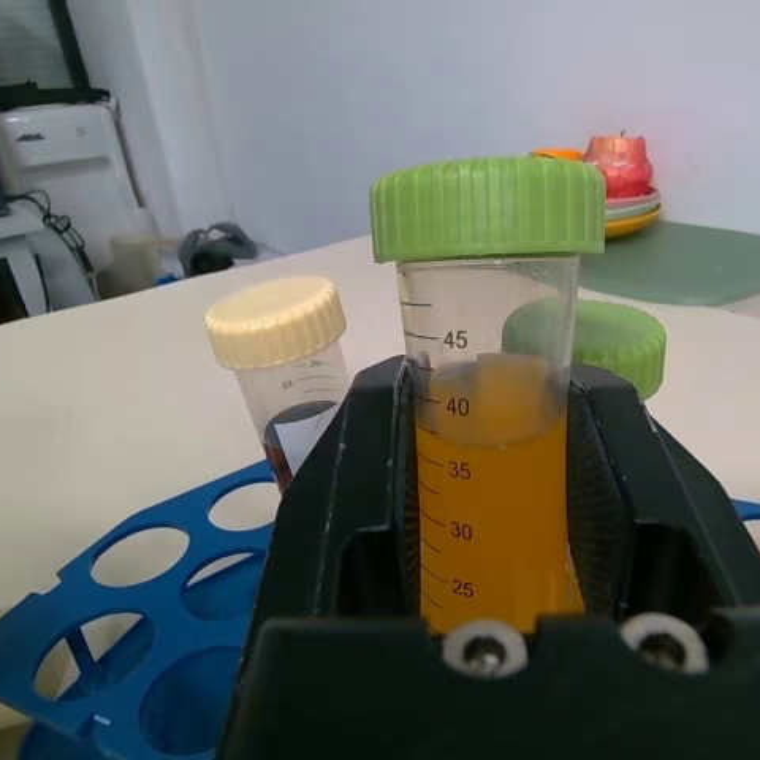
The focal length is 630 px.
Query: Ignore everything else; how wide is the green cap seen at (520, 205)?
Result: 0.011 m
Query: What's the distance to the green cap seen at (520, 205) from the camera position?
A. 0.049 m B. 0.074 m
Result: B. 0.074 m
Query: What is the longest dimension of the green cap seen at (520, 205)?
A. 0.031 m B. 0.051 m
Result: A. 0.031 m
